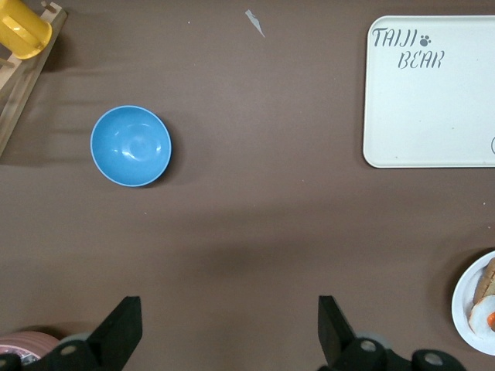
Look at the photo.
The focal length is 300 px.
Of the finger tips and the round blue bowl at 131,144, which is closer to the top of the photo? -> the round blue bowl at 131,144
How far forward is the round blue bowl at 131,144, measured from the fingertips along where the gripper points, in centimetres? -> approx. 37.9 centimetres
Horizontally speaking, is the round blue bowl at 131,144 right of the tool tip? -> nope
